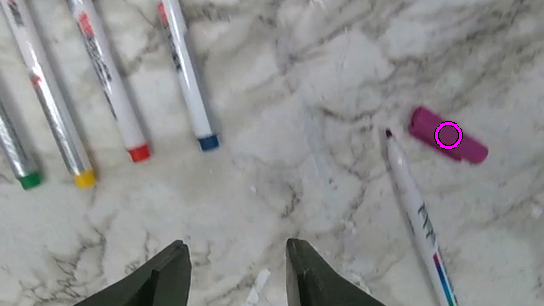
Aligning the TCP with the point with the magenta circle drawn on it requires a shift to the right.
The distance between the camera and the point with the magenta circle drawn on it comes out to 203 millimeters.
